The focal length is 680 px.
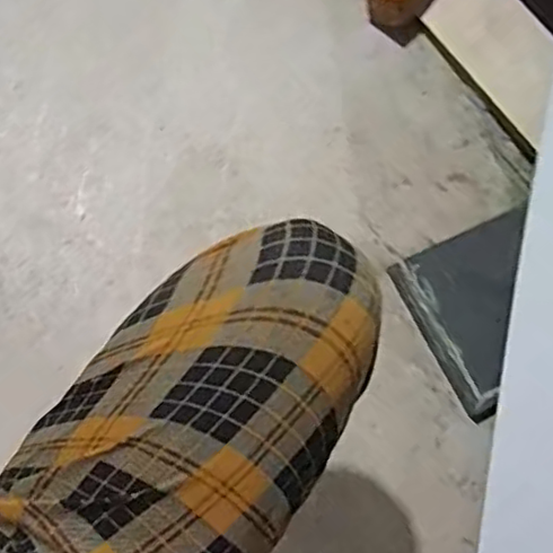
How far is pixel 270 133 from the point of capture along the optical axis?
808mm

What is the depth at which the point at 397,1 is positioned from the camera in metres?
0.83

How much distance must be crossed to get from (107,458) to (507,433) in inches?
19.24

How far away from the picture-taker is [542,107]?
0.82m

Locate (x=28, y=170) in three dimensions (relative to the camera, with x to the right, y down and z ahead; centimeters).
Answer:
(-28.5, -12.1, 75.7)

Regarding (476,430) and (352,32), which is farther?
(352,32)

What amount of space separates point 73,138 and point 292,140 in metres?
0.26

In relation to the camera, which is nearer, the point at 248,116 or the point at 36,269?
the point at 36,269

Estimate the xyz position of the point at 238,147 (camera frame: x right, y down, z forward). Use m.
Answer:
(-0.046, -0.151, 0.799)

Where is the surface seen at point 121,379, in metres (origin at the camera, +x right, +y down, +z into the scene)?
(-0.093, 0.061, 0.398)

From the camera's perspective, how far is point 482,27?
2.763 ft

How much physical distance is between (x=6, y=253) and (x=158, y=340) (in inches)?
16.24

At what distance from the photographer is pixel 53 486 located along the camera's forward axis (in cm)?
40.0

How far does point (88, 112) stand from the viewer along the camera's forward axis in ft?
2.59

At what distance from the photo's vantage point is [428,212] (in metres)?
0.82

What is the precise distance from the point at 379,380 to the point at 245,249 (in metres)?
0.41

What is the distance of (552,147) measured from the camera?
794 mm

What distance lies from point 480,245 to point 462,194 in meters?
0.08

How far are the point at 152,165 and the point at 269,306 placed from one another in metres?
0.45

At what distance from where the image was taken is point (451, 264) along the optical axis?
0.78 meters

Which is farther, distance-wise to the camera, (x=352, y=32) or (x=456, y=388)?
(x=352, y=32)
